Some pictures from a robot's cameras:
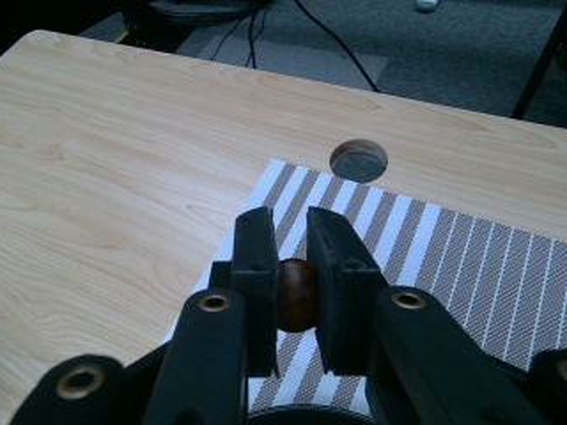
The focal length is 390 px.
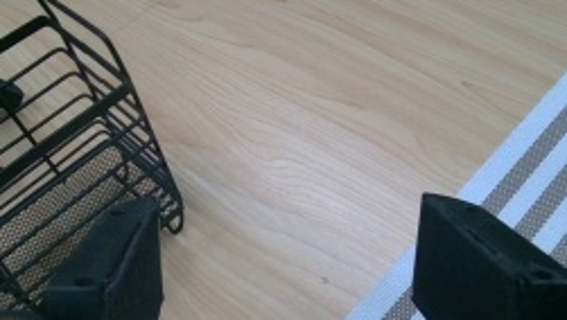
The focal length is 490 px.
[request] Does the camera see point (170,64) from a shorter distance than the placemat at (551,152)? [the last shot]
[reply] nope
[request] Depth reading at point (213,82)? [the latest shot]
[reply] 15.3 inches
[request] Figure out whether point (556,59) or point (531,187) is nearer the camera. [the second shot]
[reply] point (531,187)
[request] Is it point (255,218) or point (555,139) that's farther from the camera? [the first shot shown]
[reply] point (555,139)
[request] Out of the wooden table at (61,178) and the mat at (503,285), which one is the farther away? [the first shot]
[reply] the wooden table
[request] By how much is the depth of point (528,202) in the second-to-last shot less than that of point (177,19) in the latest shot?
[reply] 5.6 inches
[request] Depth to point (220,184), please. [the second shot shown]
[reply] 12.8 inches
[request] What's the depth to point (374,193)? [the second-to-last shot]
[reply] 12.7 inches
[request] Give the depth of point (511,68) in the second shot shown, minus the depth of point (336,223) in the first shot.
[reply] 10.6 inches
